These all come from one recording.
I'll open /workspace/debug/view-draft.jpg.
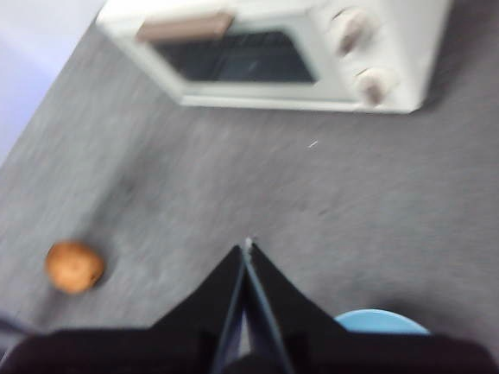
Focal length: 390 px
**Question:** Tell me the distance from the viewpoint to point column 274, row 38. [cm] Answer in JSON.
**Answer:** {"result_cm": 39.5}

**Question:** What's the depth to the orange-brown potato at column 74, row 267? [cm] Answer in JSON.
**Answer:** {"result_cm": 52.3}

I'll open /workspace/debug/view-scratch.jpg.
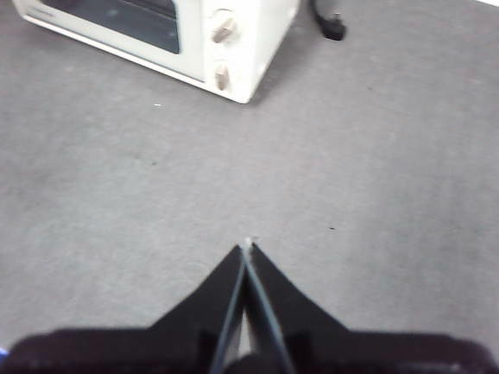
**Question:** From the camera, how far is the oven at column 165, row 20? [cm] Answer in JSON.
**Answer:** {"result_cm": 46.3}

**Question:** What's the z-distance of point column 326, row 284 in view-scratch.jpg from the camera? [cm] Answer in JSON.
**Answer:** {"result_cm": 47.0}

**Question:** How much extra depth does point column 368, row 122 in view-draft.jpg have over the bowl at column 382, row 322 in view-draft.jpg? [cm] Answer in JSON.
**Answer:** {"result_cm": 14.0}

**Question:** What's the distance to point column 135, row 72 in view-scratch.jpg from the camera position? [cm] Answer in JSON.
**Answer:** {"result_cm": 57.8}

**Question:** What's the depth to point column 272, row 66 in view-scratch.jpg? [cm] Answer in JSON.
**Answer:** {"result_cm": 61.0}

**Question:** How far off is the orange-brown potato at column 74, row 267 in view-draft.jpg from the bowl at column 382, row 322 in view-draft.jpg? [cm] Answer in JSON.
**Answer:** {"result_cm": 39.5}

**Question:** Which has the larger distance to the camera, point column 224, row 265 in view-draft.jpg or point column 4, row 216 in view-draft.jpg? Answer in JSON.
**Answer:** {"result": "point column 4, row 216 in view-draft.jpg"}

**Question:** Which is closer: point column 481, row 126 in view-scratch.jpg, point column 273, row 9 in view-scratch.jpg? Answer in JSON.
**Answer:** {"result": "point column 273, row 9 in view-scratch.jpg"}

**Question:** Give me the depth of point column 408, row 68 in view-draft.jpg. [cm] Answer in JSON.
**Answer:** {"result_cm": 36.5}

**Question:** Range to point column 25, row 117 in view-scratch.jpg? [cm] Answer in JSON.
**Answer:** {"result_cm": 52.8}

